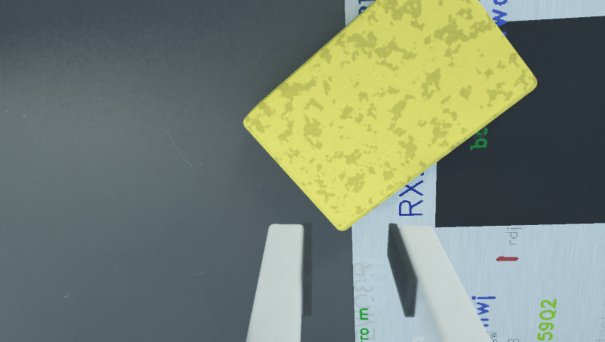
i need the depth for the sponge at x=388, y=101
18.1 cm
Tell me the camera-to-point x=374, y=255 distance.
23.1 cm
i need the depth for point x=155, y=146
22.3 cm
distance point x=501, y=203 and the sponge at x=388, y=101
7.8 cm
